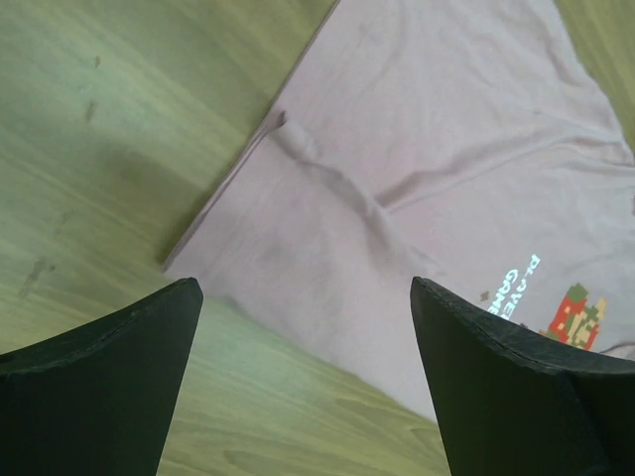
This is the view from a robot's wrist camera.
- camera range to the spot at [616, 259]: 0.453m
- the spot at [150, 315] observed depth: 0.108m
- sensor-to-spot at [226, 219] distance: 0.244m
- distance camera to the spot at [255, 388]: 0.277m
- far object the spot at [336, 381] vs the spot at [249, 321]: the spot at [336, 381]
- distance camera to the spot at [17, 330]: 0.206m
